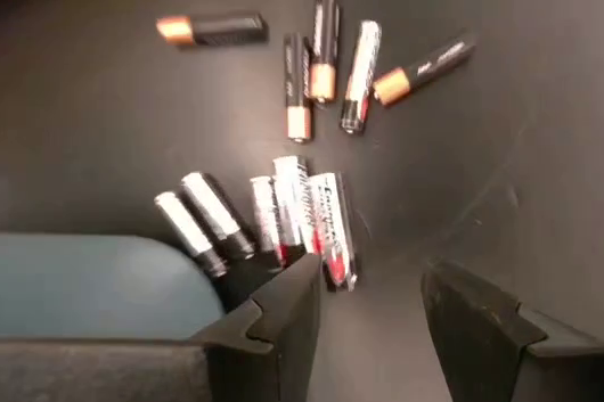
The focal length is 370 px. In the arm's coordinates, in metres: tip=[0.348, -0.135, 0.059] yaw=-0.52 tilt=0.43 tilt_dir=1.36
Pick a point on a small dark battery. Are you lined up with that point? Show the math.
Small dark battery: pixel (236, 245)
Spot straight below the gripper: (379, 260)
Offset right in the picture ≈ -0.063 m
Offset up in the picture ≈ 0.007 m
Picture right, in the arm's axes = (cos(yaw), sin(yaw)) = (cos(-0.52), sin(-0.52)) = (0.868, -0.497)
Picture up, in the arm's axes = (-sin(yaw), cos(yaw)) = (0.497, 0.868)
Move = offset right · picture right + offset up · picture up = -0.063 · (0.868, -0.497) + 0.007 · (0.497, 0.868) = (-0.051, 0.037) m
Goal = tip + move = (0.348, -0.135) + (-0.051, 0.037) = (0.297, -0.098) m
Distance to move = √((-0.051)² + 0.037²) = 0.063 m
Lined up (within 0.02 m)? 0.063 ≥ 0.02, so no
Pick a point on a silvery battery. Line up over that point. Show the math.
Silvery battery: pixel (327, 183)
Spot straight below the gripper: (379, 260)
Offset right in the picture ≈ -0.021 m
Offset up in the picture ≈ 0.032 m
Picture right, in the arm's axes = (cos(yaw), sin(yaw)) = (cos(-0.52), sin(-0.52)) = (0.868, -0.497)
Picture up, in the arm's axes = (-sin(yaw), cos(yaw)) = (0.497, 0.868)
Move = offset right · picture right + offset up · picture up = -0.021 · (0.868, -0.497) + 0.032 · (0.497, 0.868) = (-0.002, 0.038) m
Goal = tip + move = (0.348, -0.135) + (-0.002, 0.038) = (0.346, -0.097) m
Distance to move = √((-0.002)² + 0.038²) = 0.038 m
Lined up to begin with (within 0.02 m)? 0.038 ≥ 0.02, so no
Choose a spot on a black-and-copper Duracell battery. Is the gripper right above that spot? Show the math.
Black-and-copper Duracell battery: pixel (400, 80)
Spot straight below the gripper: (379, 260)
Offset right in the picture ≈ 0.010 m
Offset up in the picture ≈ 0.073 m
Picture right, in the arm's axes = (cos(yaw), sin(yaw)) = (cos(-0.52), sin(-0.52)) = (0.868, -0.497)
Picture up, in the arm's axes = (-sin(yaw), cos(yaw)) = (0.497, 0.868)
Move = offset right · picture right + offset up · picture up = 0.010 · (0.868, -0.497) + 0.073 · (0.497, 0.868) = (0.045, 0.058) m
Goal = tip + move = (0.348, -0.135) + (0.045, 0.058) = (0.393, -0.077) m
Distance to move = √(0.045² + 0.058²) = 0.073 m
Lined up (within 0.02 m)? 0.073 ≥ 0.02, so no
